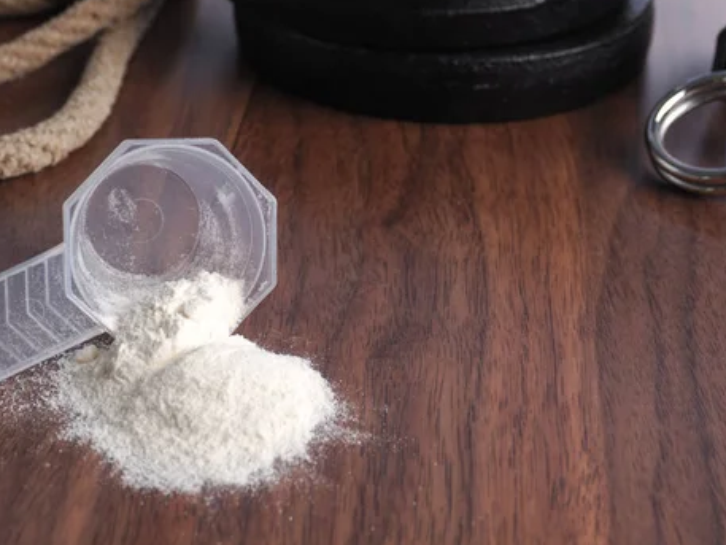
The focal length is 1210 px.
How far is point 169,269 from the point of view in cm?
47

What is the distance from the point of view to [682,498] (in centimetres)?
39

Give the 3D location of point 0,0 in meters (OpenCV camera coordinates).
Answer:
(-0.20, -0.15, 0.67)

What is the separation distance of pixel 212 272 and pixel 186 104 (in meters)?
0.18

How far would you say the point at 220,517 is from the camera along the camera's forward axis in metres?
0.38

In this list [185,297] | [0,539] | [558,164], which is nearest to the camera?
[0,539]

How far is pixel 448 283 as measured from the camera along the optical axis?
0.49m

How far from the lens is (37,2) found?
68 centimetres

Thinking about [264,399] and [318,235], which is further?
[318,235]

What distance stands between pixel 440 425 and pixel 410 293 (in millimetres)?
79

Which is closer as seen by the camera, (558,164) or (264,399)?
(264,399)

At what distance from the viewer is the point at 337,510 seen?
383mm

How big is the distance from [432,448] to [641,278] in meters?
0.13

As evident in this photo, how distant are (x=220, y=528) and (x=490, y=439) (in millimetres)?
96

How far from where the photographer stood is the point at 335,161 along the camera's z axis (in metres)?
0.57

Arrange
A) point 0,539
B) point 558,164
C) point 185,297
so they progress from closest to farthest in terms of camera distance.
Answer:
point 0,539
point 185,297
point 558,164

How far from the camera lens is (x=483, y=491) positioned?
0.39 meters

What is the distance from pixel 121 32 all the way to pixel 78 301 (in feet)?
0.82

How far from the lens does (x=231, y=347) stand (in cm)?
43

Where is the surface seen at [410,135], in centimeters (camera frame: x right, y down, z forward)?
(2, -7, 59)

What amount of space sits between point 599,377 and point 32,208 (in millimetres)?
257

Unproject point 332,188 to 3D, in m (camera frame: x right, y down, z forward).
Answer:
(-0.01, -0.04, 0.55)
